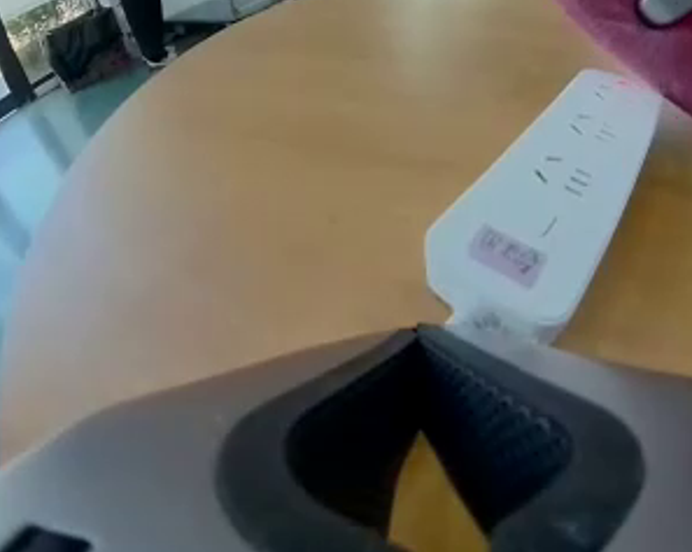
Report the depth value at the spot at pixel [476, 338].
10 cm
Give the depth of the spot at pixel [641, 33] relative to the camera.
12 cm
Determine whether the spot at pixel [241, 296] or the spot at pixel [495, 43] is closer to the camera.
the spot at pixel [241, 296]
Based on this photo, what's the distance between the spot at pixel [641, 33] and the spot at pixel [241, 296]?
25 cm
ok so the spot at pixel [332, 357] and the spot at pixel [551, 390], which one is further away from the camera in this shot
the spot at pixel [332, 357]
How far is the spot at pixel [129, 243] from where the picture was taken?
19 cm
